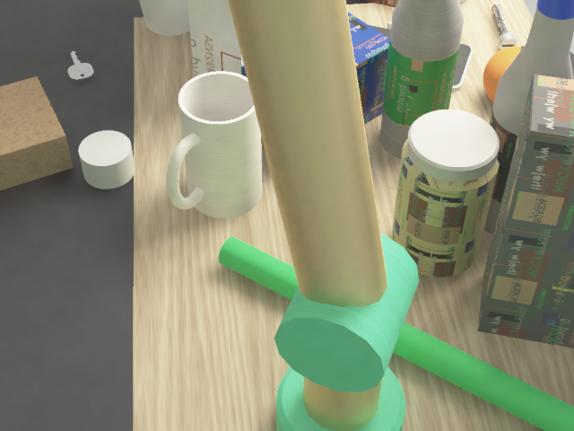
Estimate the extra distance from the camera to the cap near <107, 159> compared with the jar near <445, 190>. 0.13m.
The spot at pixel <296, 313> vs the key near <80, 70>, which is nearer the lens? The spot at pixel <296, 313>.
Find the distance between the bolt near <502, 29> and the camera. 0.98m.
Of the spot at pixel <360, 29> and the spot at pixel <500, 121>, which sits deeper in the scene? The spot at pixel <360, 29>.
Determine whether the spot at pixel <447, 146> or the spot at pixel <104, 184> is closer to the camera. The spot at pixel <447, 146>.
